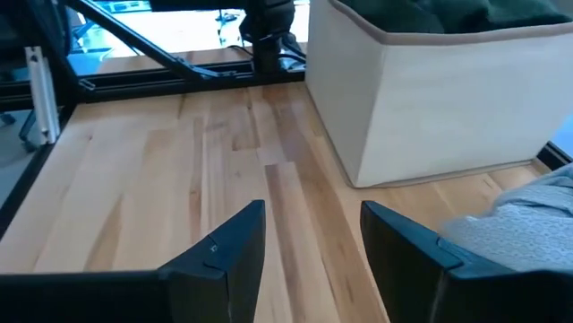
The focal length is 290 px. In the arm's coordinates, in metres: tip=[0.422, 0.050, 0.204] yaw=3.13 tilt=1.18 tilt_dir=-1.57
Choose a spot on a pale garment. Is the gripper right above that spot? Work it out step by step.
Pale garment: at (528, 224)
Where the gripper would land: below the image
Gap right in the image ≈ 0.209 m
Gap up in the image ≈ 0.090 m
Image right, in the arm's axes = (cos(yaw), sin(yaw)) = (cos(3.13), sin(3.13)) = (-1.000, 0.012)
Image up, in the arm's axes = (-sin(yaw), cos(yaw)) = (-0.012, -1.000)
Move = gap right · image right + gap up · image up = 0.209 · (-1.000, 0.012) + 0.090 · (-0.012, -1.000) = (-0.210, -0.087) m
New position = tip + move = (0.422, 0.050) + (-0.210, -0.087) = (0.212, -0.037) m
Length of the move = √((-0.210)² + (-0.087)²) = 0.227 m
Lined up (within 0.02 m)? 0.227 ≥ 0.02, so no
